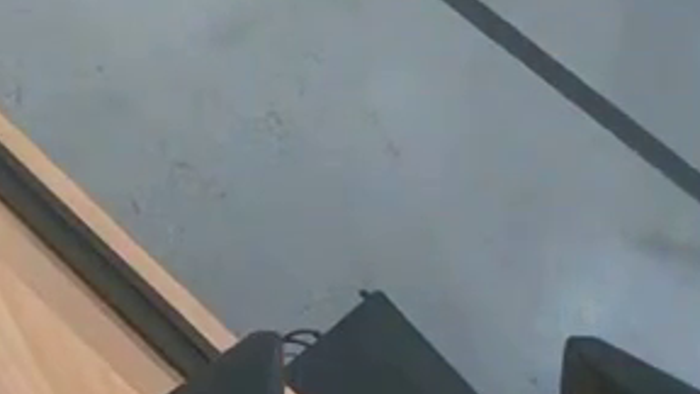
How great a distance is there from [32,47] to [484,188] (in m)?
0.936

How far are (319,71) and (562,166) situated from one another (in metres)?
0.557

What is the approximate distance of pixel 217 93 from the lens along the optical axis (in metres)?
1.587

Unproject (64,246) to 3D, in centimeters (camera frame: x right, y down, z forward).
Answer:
(-16.1, 2.8, 44.0)

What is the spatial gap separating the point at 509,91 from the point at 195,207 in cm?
76.5

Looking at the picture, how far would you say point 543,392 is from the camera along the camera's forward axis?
4.647 ft

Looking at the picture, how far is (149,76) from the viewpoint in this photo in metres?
1.573

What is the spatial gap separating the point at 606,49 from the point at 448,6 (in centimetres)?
40.1

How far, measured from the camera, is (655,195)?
172.7 cm

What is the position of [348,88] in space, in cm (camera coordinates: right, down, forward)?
(-0.3, -22.4, 167.6)

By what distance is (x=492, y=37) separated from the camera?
185.5 cm

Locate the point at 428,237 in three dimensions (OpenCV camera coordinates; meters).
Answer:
(0.153, 0.080, 1.531)

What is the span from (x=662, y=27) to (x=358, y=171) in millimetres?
963

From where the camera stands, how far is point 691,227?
5.596 feet

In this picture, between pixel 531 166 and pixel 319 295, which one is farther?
pixel 531 166

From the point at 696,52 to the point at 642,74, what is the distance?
0.647 feet

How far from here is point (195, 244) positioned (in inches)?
55.25

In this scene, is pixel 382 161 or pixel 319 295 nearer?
pixel 319 295

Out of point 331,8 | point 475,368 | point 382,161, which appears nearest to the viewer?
point 475,368

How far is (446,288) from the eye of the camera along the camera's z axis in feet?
4.858

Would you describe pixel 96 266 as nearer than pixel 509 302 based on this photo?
Yes

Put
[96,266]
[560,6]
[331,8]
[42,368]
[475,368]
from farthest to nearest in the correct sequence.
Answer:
[560,6]
[331,8]
[475,368]
[96,266]
[42,368]

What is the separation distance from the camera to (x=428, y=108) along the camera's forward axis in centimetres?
170.1
